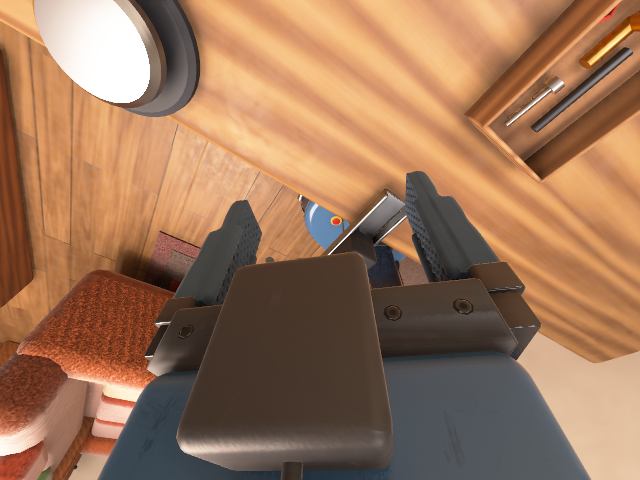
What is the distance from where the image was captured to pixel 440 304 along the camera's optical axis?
0.217ft

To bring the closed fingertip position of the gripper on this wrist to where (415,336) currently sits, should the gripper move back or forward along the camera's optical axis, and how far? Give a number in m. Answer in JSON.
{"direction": "back", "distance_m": 0.096}

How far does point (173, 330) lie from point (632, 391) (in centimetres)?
237.7

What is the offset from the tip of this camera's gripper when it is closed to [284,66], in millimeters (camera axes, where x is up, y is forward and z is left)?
(186, 141, 47)

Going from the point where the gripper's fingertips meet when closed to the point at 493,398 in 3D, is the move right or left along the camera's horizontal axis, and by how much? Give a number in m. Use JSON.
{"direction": "right", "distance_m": 0.029}

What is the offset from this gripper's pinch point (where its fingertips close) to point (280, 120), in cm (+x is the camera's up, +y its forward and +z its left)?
(14.0, 18.0, 5.8)

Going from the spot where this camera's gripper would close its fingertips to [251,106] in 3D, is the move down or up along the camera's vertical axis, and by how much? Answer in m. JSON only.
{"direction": "up", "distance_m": 0.153}

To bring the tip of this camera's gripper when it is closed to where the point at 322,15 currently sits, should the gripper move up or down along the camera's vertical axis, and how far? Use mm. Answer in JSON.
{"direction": "up", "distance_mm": 219}

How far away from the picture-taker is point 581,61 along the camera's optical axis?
281 mm

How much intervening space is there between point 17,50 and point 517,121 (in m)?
1.60

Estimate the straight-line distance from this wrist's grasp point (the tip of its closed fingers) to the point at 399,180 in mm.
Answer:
274

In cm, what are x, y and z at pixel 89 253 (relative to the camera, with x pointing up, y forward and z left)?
(-8.8, 161.8, 149.6)

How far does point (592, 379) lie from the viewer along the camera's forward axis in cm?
154.1

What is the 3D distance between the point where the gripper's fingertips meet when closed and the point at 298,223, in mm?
1281

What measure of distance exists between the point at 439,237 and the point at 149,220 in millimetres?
1688

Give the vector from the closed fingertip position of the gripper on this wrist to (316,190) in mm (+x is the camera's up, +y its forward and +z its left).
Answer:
(59, 250, 10)

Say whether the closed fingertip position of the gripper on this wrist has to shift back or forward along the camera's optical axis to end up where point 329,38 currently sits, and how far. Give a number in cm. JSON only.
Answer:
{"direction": "forward", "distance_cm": 12.3}

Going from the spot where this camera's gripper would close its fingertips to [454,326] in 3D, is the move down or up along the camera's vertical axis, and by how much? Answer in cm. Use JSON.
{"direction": "down", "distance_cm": 4.3}

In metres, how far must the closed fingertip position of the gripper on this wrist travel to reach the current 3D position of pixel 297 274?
0.11

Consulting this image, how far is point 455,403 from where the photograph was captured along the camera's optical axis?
4.9 centimetres
